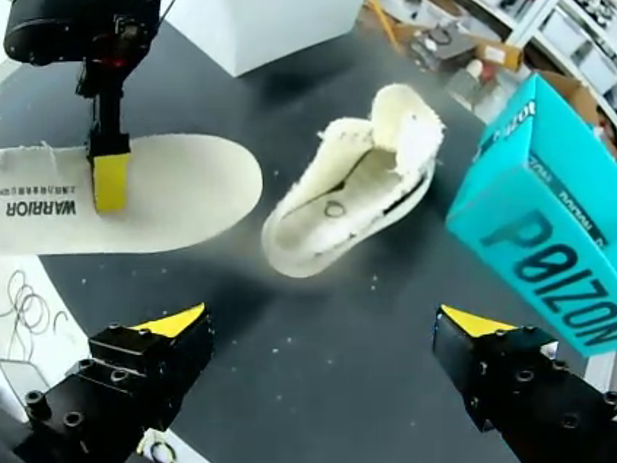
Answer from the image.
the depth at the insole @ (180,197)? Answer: 0.204 m.
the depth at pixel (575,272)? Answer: 0.273 m.
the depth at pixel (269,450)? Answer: 0.247 m.
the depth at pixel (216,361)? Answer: 0.273 m.
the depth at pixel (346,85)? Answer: 0.455 m.
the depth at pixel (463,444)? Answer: 0.275 m.
